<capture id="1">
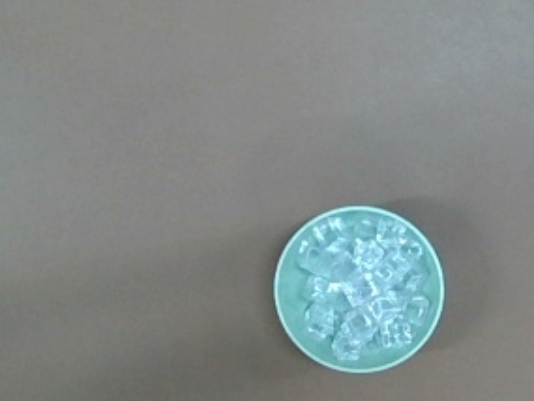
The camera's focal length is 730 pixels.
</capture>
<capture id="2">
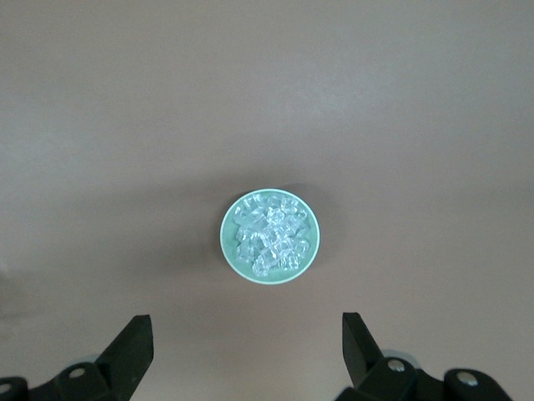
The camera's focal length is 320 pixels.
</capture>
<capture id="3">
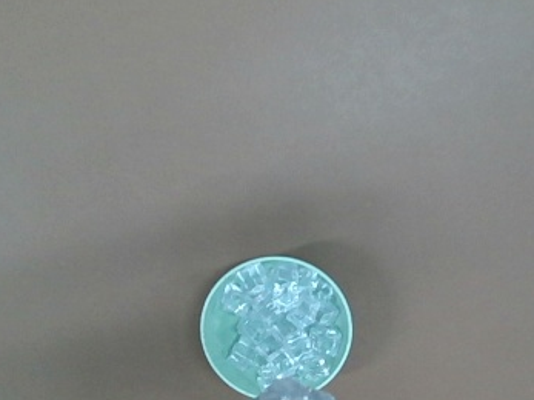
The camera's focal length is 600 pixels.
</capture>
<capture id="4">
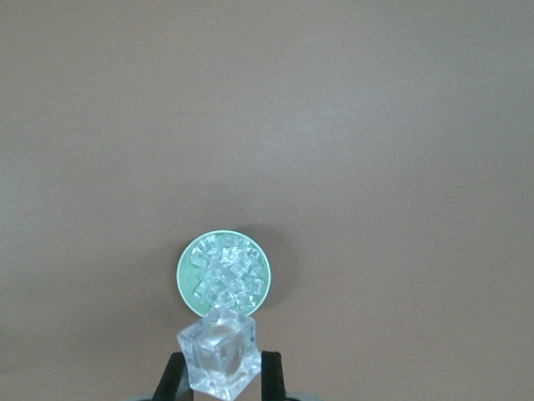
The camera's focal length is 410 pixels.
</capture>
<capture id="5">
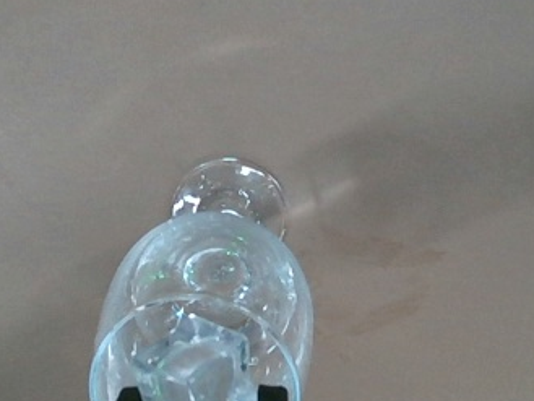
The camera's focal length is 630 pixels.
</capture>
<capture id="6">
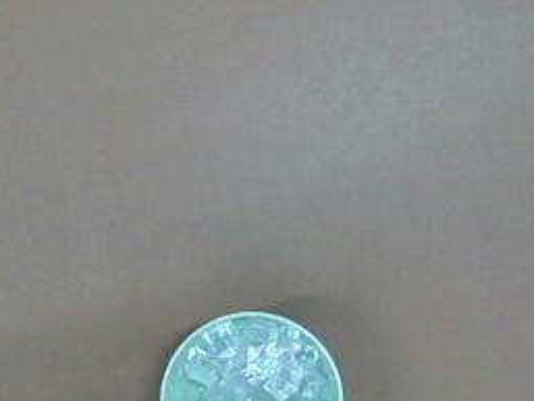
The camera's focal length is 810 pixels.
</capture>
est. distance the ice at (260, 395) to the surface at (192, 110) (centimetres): 22.4
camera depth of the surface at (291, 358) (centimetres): 59.1
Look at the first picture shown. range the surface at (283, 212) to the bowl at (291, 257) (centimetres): 5.4
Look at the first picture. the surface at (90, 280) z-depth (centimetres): 66.2
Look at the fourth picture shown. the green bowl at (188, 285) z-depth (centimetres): 59.2
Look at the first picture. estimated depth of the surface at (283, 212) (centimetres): 62.4
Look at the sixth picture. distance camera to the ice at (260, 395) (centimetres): 59.3
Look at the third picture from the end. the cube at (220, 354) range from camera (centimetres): 15.2
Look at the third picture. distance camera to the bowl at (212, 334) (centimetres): 53.1
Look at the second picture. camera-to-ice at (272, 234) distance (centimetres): 44.5
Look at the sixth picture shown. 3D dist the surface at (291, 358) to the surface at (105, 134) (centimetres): 22.6
